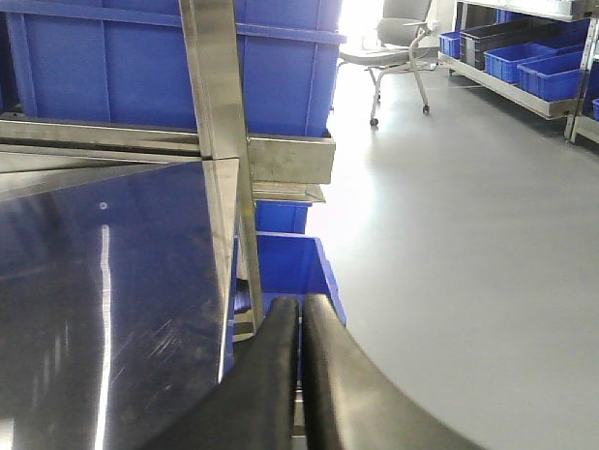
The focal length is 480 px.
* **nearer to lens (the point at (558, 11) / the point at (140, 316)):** the point at (140, 316)
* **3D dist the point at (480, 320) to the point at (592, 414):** 15.6 in
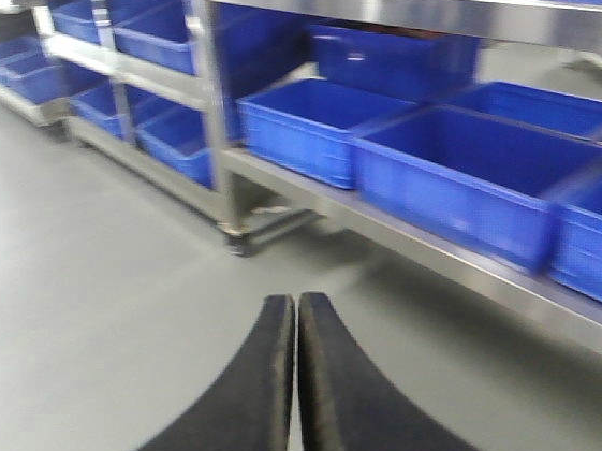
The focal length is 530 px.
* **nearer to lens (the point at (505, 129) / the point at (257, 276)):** the point at (505, 129)
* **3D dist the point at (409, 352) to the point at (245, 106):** 30.5 in
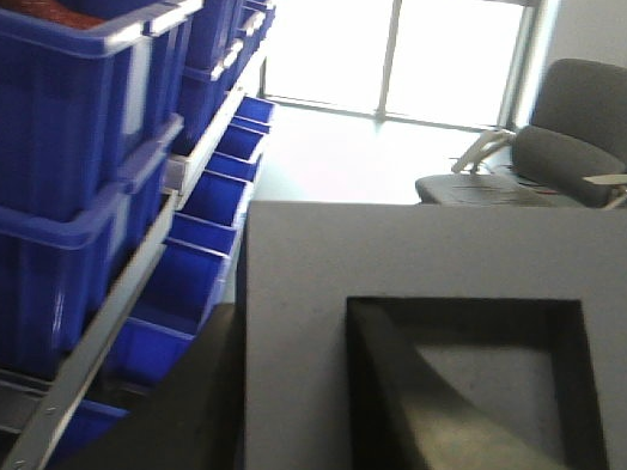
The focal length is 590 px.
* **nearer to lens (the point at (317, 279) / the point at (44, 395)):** the point at (317, 279)
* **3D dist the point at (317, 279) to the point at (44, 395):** 19.4 in
